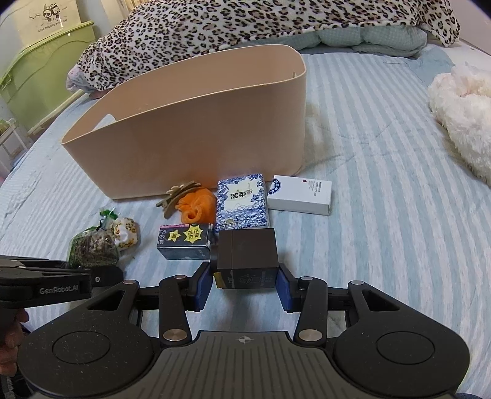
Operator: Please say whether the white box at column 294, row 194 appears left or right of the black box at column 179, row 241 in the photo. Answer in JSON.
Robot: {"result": "right"}
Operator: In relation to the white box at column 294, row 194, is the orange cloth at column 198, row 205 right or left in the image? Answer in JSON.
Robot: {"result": "left"}
